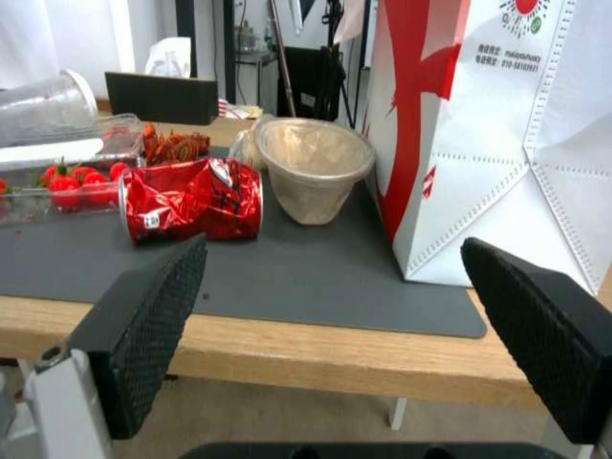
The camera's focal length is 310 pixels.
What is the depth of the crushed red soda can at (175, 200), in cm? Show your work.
True span ≈ 13.3 cm
Edges: (119, 202), (262, 197)
Apparent span = √((262 − 119)² + (202 − 197)²) = 143 px
Distance from the camera = focal length × true span ÷ apparent span = 310 × 13.3 ÷ 143 = 28.8 cm
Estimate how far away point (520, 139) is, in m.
0.26
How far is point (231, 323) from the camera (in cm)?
24.2
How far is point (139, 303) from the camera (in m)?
0.08
